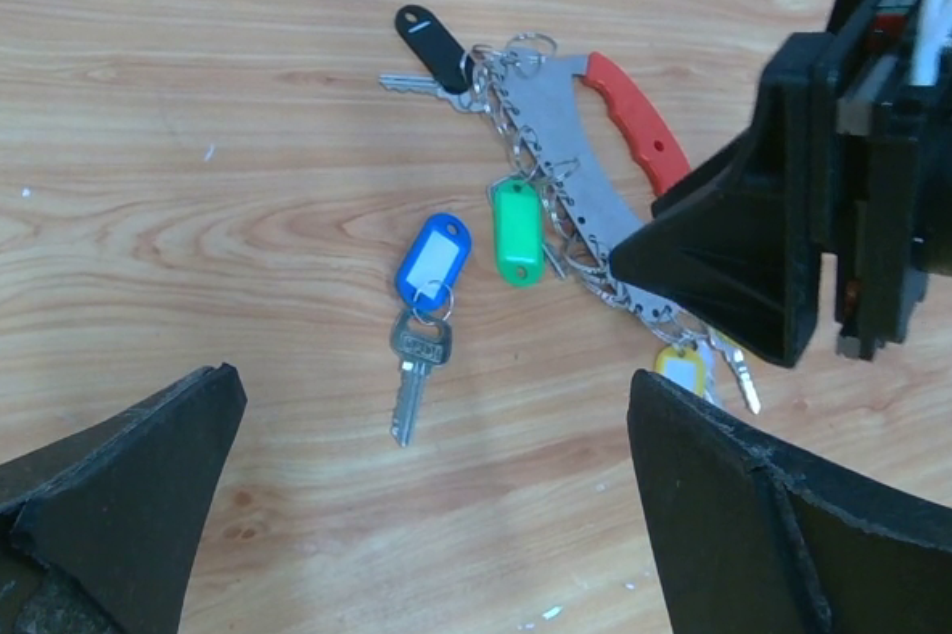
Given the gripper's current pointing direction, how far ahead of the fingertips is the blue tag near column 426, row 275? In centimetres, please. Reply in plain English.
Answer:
About 10.4 cm.
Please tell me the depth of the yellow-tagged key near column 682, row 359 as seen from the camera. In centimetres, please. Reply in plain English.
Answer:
32.7 cm or so.
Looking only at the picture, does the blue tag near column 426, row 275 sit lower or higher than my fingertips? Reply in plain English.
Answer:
In the picture, the blue tag near column 426, row 275 appears higher than the fingertips.
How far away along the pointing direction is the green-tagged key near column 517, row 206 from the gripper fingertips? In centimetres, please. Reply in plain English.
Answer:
Looks like 14.6 cm.
